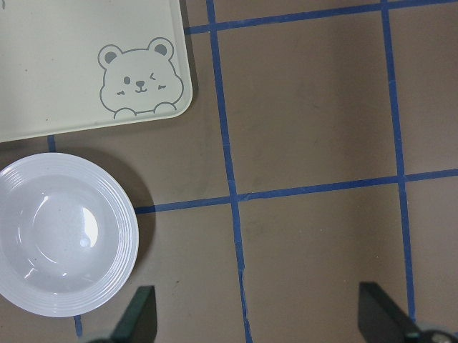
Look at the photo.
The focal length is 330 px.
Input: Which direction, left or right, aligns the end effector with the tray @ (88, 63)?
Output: left
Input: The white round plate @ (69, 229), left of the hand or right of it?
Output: left
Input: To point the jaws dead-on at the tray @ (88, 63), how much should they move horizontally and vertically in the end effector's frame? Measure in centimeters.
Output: 21 cm to the left and 17 cm up
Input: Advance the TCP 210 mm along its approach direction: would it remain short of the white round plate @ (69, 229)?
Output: yes
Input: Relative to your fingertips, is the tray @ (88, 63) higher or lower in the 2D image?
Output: higher
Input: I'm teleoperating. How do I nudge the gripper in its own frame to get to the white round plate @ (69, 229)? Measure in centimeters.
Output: 24 cm to the left, 6 cm down and 31 cm forward
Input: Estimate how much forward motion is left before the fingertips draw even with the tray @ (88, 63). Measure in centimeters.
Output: 32 cm
